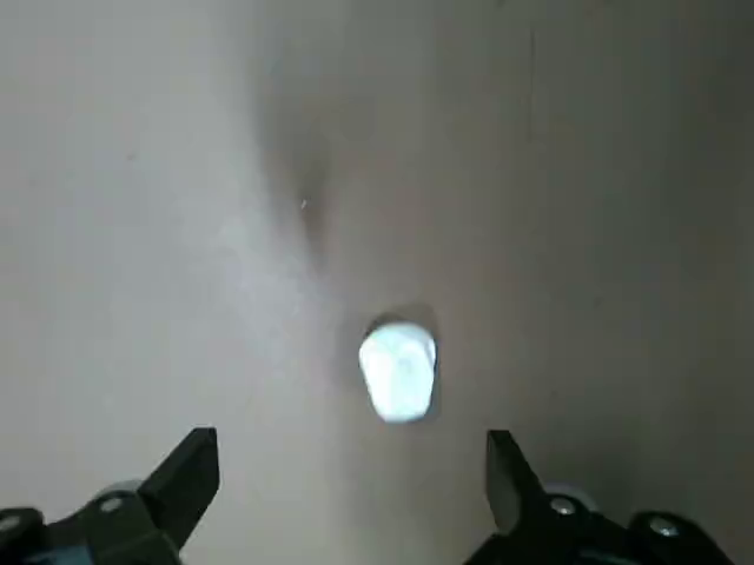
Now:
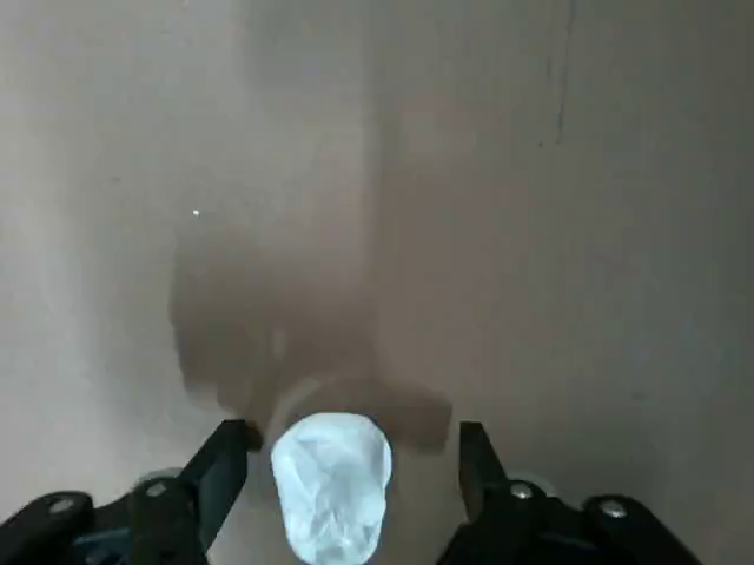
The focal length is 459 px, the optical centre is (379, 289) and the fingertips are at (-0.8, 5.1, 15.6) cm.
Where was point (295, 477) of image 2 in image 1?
[376, 365]
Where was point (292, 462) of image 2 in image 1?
[374, 355]
